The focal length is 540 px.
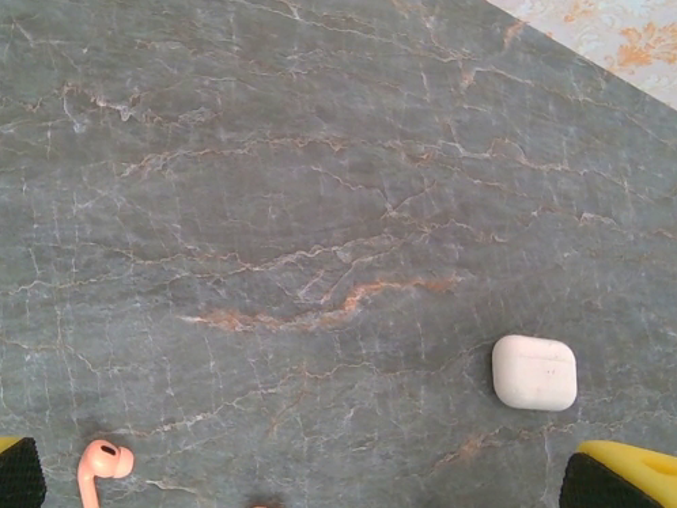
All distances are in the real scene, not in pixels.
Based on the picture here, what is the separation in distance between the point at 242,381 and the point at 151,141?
0.14 meters

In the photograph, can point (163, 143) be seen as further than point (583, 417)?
No

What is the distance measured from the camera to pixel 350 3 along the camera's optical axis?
374 millimetres

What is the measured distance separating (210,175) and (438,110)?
17.7 centimetres

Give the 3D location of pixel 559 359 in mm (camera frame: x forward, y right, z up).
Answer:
(345, 138, -66)

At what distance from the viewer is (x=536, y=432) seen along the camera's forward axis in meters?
0.35

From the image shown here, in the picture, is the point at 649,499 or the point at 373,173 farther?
the point at 373,173

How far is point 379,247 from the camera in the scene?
33.1 centimetres

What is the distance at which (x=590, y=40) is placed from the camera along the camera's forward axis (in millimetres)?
464

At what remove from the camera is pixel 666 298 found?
17.39 inches

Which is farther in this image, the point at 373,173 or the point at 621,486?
the point at 373,173

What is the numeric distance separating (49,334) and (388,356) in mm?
181

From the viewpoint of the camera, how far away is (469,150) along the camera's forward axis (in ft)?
1.27

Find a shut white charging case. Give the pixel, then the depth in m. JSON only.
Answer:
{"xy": [536, 371], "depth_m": 0.334}

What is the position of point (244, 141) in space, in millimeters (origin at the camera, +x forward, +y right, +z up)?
(308, -55, 65)

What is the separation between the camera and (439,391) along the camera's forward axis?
323 millimetres

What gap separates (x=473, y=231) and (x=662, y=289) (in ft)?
0.61

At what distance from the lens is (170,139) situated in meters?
0.29
